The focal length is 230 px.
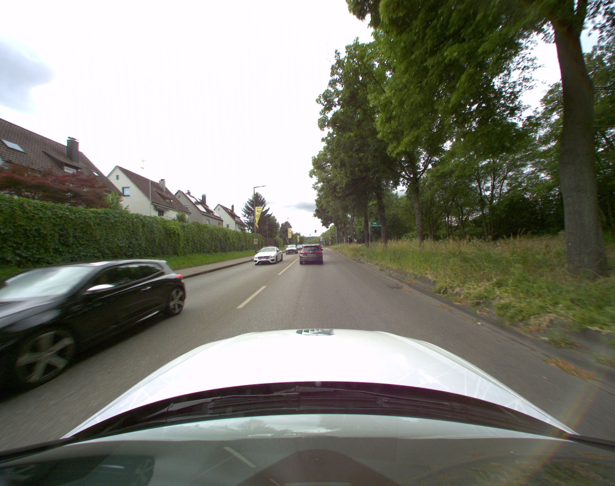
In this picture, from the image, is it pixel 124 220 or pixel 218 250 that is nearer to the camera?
pixel 124 220

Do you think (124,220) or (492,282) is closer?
(492,282)

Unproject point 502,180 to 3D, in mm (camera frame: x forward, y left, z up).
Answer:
(25128, -20843, 6569)

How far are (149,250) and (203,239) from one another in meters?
7.66

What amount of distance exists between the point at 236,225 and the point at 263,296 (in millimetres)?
65016

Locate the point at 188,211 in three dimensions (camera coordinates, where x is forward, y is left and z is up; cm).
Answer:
(4185, 2246, 542)

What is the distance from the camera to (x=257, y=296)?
6.76 m

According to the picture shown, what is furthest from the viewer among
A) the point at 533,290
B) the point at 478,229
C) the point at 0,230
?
the point at 478,229

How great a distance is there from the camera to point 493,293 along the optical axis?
452 centimetres

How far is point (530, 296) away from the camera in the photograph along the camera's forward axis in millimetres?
4353

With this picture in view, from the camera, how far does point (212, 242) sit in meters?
25.5

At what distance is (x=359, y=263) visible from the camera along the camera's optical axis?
1657 centimetres

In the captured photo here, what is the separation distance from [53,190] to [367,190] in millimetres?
20226

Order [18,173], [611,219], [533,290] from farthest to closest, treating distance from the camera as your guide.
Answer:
[611,219], [18,173], [533,290]

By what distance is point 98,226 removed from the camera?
12.4 metres

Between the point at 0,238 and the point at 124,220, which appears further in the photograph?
the point at 124,220

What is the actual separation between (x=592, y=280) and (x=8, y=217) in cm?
1803

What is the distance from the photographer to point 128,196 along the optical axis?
105 feet

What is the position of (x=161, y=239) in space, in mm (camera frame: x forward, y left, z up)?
(16933, 11075, 173)

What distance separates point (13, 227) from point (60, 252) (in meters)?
2.00

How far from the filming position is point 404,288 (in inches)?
298

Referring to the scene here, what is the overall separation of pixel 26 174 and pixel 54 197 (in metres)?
2.92

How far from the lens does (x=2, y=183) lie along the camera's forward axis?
12212 mm
